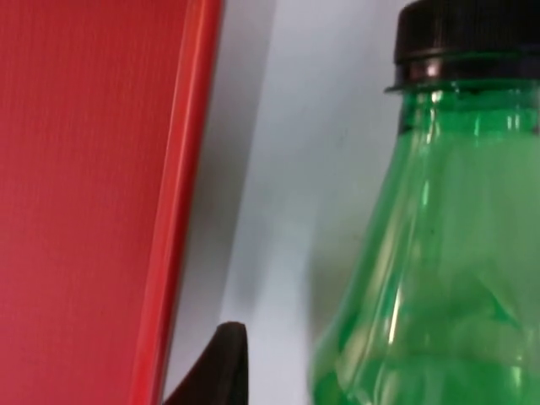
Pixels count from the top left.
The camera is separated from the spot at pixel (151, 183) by 14 centimetres.
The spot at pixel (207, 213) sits 14 centimetres from the camera.
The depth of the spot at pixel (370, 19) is 13 centimetres.
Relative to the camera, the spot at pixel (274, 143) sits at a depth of 14 centimetres.
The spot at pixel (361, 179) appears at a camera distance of 14 centimetres.
